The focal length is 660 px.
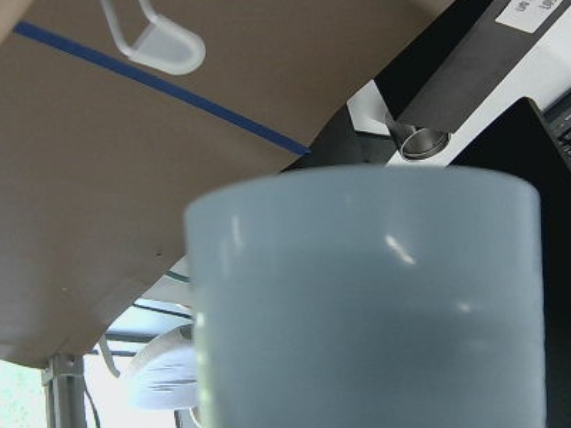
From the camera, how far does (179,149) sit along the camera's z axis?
1.687 ft

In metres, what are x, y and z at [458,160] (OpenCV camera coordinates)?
(0.151, -0.047, 0.567)

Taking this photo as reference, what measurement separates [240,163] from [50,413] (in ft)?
1.133

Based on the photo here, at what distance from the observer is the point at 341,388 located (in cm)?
10.0

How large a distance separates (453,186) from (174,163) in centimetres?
43.7

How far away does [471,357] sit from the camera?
10.4 cm

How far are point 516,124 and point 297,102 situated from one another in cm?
17.9

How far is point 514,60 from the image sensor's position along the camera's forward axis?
585 millimetres

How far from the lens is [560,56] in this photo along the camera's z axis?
70.2 centimetres

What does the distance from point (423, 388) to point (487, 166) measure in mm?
468

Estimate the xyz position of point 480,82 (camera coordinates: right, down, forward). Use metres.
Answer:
(0.180, -0.122, 0.597)

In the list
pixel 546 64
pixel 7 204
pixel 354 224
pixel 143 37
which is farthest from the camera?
pixel 546 64

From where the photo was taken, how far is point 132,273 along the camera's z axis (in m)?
0.639

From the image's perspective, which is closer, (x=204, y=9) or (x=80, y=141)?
(x=204, y=9)

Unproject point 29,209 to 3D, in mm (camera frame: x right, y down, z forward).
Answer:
(-200, -4, 525)

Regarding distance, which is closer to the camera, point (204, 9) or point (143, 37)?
point (143, 37)

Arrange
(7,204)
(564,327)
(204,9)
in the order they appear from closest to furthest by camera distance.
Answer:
(204,9) → (564,327) → (7,204)

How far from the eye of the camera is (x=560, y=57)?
2.309ft

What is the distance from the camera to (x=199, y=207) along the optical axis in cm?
11.9

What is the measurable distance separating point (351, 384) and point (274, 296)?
1.8cm

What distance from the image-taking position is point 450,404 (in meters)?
0.102

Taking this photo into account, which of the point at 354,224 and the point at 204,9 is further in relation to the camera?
the point at 204,9

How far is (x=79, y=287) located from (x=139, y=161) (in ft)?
0.596
